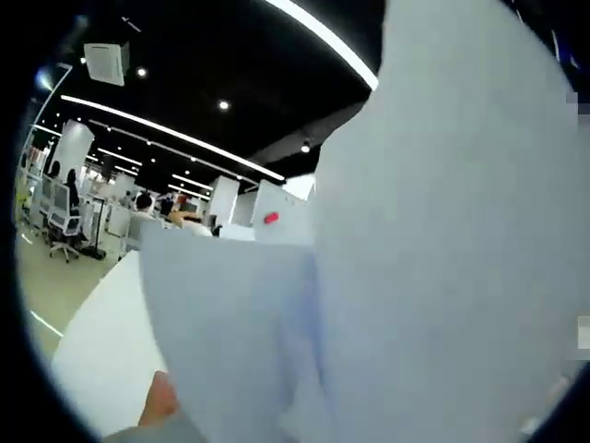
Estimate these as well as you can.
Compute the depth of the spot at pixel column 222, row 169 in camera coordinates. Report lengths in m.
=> 5.236m
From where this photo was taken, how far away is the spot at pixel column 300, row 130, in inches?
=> 121.1in
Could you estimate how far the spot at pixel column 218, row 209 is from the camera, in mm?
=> 5566mm
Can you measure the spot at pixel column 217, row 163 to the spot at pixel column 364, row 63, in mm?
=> 4948mm
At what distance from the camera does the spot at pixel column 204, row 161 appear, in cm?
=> 481.6cm
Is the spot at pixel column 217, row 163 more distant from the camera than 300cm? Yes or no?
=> yes
